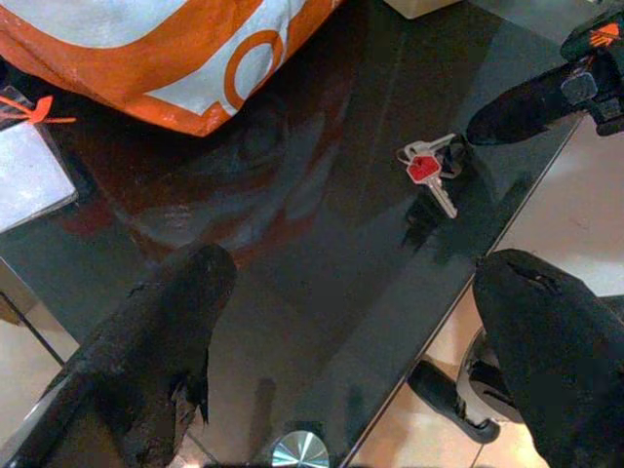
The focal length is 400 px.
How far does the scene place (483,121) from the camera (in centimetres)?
26.8

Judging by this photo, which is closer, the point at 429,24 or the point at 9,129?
the point at 9,129

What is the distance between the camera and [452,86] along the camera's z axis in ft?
1.09

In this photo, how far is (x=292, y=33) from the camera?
11.42 inches

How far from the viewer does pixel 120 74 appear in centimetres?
22.6

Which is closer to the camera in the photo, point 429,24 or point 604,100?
point 604,100

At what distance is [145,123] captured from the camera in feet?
0.97

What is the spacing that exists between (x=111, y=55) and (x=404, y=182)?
200 millimetres

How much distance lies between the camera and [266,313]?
24.3cm

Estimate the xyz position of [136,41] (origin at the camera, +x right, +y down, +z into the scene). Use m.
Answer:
(-0.095, -0.103, 0.211)

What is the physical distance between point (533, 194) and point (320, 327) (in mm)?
187

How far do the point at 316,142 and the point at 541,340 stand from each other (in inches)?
9.61

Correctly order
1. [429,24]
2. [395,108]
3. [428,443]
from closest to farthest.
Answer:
1. [395,108]
2. [429,24]
3. [428,443]

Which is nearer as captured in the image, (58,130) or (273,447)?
(273,447)

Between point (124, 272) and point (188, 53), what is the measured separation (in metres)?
0.14

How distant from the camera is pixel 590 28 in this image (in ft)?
0.62

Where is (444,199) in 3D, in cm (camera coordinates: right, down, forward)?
(9.0, -2.4, 27.4)

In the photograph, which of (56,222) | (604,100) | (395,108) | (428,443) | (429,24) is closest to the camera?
(604,100)

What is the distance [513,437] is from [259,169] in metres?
0.74

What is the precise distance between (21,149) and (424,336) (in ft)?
0.97

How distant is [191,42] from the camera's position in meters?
0.23

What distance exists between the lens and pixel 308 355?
0.774ft

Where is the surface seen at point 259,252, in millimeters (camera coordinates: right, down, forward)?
(-36, 12, 259)
